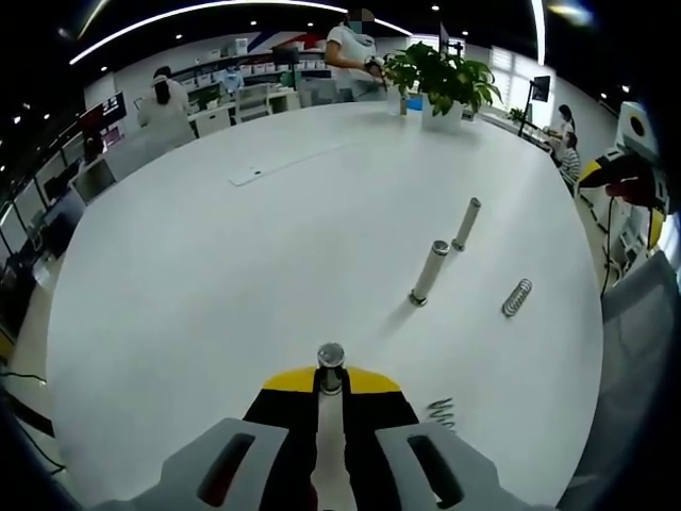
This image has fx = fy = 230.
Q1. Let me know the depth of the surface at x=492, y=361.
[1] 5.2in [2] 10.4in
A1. 1

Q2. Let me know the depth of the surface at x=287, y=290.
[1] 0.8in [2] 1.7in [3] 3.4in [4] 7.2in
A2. 4

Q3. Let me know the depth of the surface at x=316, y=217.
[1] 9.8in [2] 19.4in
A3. 1

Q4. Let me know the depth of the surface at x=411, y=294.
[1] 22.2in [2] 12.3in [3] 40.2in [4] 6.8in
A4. 4

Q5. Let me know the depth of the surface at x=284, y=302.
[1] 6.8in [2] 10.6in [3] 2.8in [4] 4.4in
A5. 1

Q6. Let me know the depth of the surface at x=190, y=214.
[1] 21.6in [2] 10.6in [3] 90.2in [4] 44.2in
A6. 2

